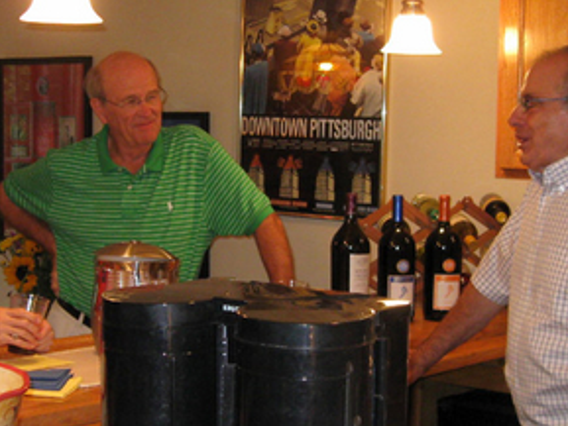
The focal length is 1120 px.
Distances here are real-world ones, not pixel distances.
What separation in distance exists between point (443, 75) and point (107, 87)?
1.66m

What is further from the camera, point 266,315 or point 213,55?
point 213,55

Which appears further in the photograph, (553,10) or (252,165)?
(252,165)

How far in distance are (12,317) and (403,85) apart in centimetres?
262

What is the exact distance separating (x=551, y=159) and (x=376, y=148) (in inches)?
78.2

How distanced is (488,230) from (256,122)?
52.1 inches

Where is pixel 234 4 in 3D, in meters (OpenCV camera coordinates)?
(-0.22, -0.93, 5.02)

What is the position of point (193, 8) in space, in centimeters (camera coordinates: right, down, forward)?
(-42, -94, 516)

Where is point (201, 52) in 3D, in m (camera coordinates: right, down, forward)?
(-0.38, -0.74, 5.14)

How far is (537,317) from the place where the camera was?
253cm

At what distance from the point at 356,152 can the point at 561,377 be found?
7.49 ft

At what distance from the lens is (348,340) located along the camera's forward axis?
1.20 meters

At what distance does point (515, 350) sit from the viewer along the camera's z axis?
2.62 meters

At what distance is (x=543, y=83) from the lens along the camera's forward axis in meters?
2.65

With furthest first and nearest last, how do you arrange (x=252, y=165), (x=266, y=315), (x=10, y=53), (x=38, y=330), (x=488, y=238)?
(x=10, y=53) → (x=252, y=165) → (x=488, y=238) → (x=38, y=330) → (x=266, y=315)

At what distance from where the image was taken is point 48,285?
3718 millimetres

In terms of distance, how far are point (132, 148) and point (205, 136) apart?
0.24 meters

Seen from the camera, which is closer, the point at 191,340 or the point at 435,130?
the point at 191,340

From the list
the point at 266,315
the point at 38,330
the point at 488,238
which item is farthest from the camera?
the point at 488,238

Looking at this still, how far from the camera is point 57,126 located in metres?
5.69

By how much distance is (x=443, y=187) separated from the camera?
4.48 metres

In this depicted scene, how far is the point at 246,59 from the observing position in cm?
494

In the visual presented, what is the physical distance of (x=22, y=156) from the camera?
5.90 m
